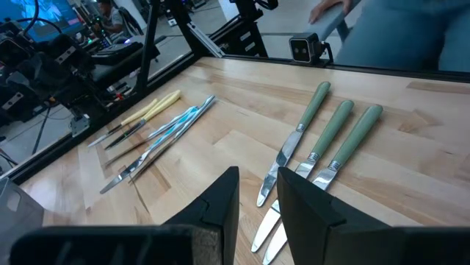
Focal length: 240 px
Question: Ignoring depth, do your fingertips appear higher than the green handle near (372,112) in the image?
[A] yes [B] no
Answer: [B] no

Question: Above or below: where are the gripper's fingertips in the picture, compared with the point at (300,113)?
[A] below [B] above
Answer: [A] below

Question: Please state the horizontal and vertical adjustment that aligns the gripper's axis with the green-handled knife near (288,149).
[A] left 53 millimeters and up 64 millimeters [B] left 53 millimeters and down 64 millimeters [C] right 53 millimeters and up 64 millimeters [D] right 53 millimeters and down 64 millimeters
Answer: [D] right 53 millimeters and down 64 millimeters

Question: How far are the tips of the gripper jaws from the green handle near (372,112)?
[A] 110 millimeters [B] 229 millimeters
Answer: [B] 229 millimeters

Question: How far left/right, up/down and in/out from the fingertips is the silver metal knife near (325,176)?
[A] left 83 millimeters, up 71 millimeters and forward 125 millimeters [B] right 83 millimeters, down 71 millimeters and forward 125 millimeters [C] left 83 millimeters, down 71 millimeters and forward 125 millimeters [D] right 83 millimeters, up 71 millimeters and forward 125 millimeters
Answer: [B] right 83 millimeters, down 71 millimeters and forward 125 millimeters

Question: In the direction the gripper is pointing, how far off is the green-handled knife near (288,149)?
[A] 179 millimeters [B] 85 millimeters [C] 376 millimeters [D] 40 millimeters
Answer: [A] 179 millimeters

